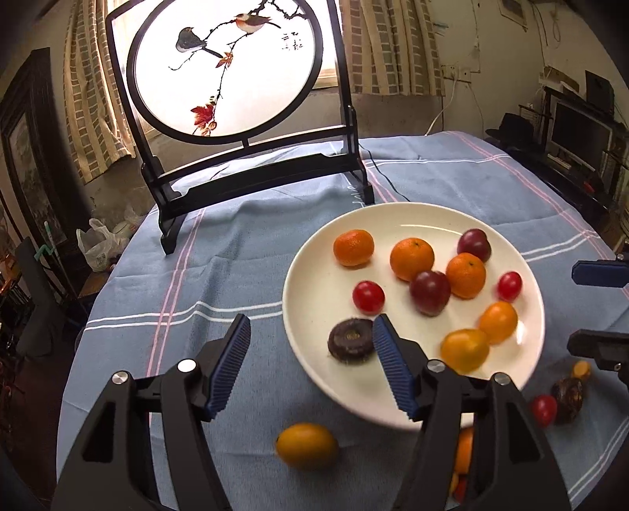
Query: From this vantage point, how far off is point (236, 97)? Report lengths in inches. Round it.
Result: 11
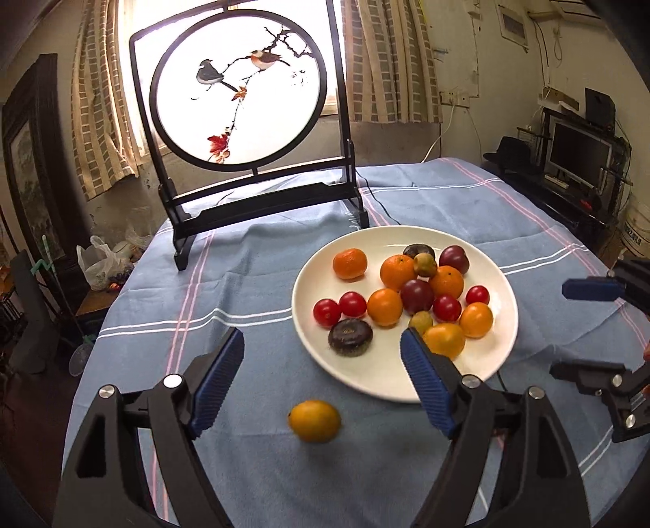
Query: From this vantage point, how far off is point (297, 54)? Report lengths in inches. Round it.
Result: 12
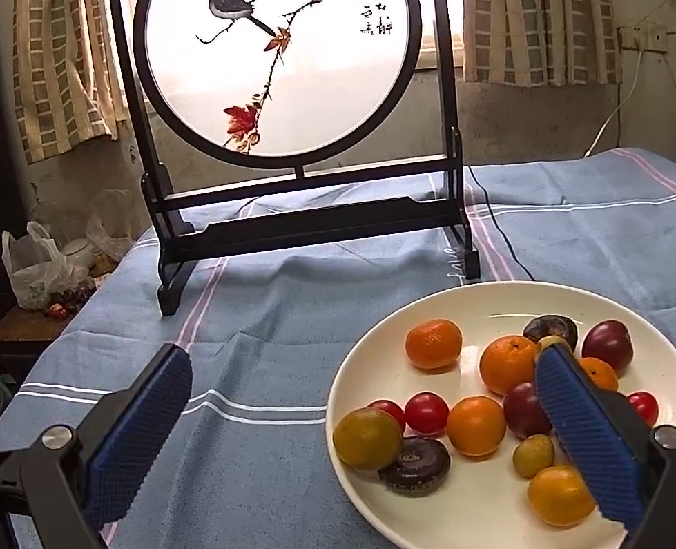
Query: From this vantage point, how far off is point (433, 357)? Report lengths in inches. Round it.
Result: 12
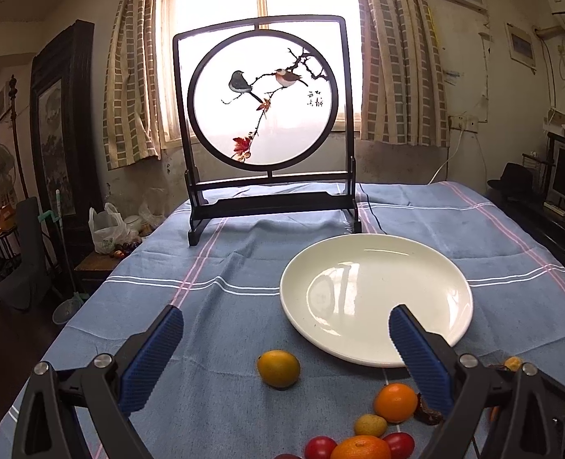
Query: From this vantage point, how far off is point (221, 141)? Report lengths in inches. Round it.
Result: 19
